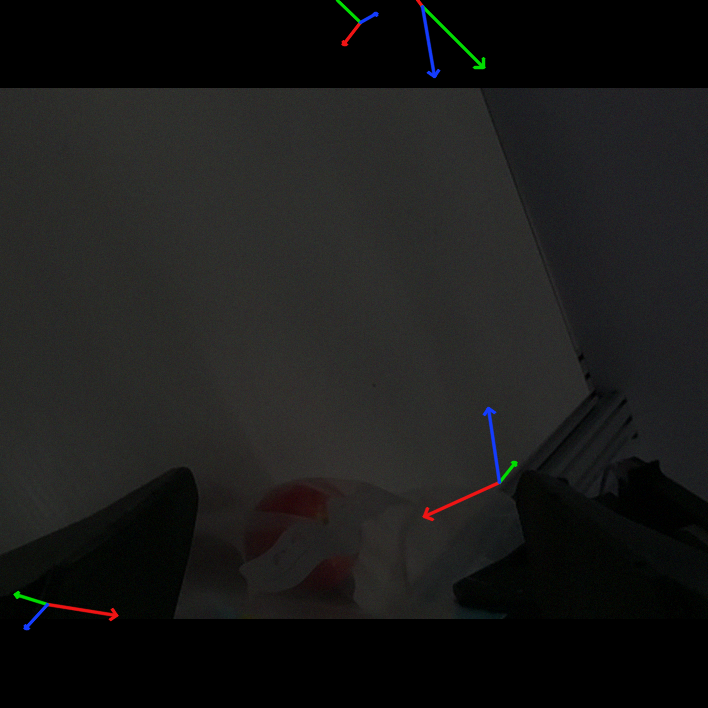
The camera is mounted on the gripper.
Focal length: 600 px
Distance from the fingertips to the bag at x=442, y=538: 172 mm.
